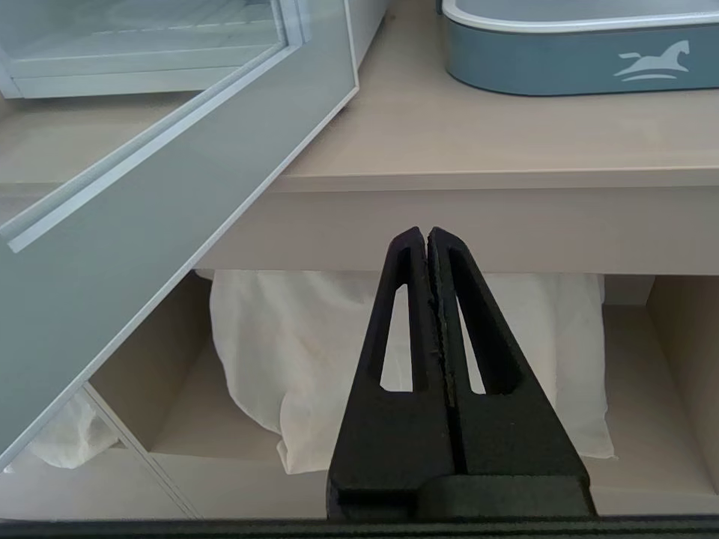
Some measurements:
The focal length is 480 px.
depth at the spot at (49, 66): 0.494 m
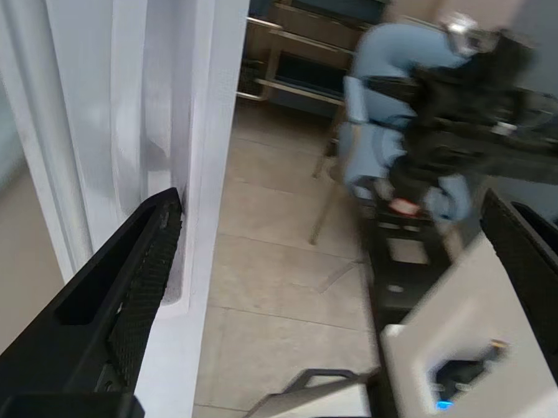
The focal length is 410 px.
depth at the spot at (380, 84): 0.527 m
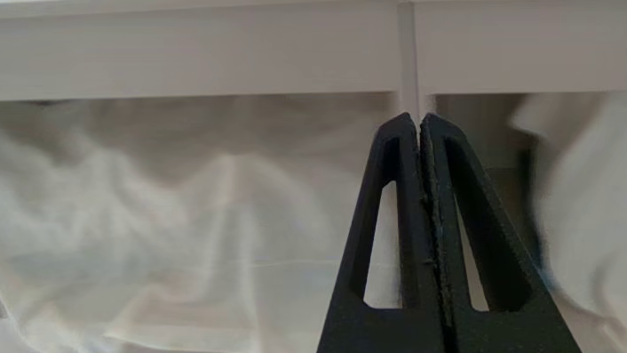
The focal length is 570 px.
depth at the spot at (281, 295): 0.787 m
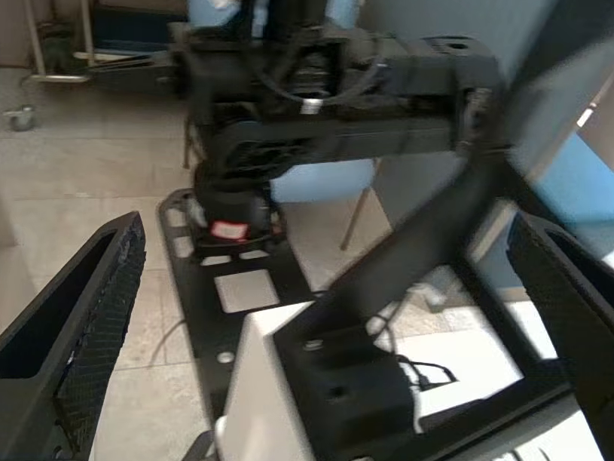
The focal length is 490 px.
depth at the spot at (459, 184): 0.208 m
